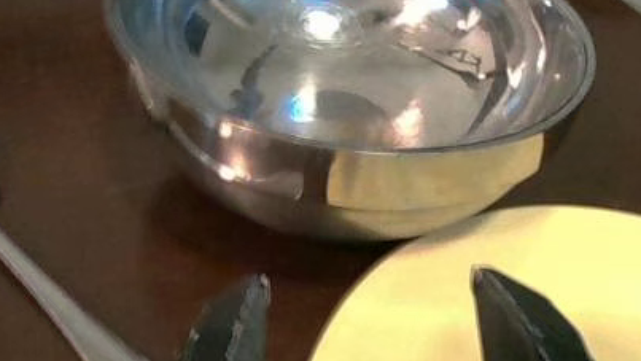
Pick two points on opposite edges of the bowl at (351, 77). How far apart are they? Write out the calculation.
Physical size ≈ 14.1 cm
Endpoints: (113, 39), (568, 113)
Size in pixels = √((568 − 113)² + (113 − 39)²) = 461 px
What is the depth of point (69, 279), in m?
0.208
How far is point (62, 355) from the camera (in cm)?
18.8
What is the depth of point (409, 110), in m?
0.255
